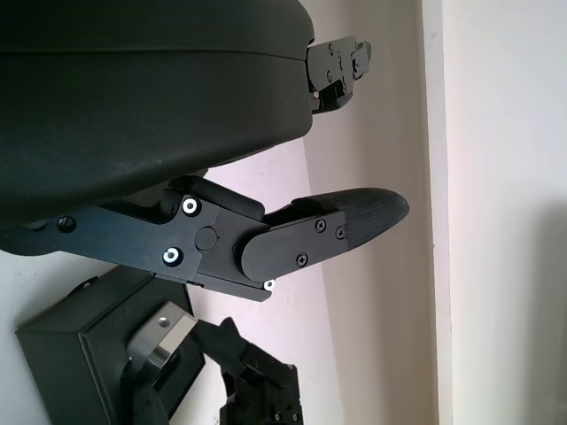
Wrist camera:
Which is nearer to the camera, would you say: pixel (279, 301) or pixel (463, 233)?
Pixel (279, 301) is the nearer one.
Please report the distance between the lens and pixel (87, 382).
Pixel (87, 382) sits about 144 millimetres away.
How far into the scene is pixel (463, 116), counting from the camera?
Looks like 507 millimetres.
Check if pixel (331, 182) is closer to camera than pixel (260, 176). (yes/no)
No
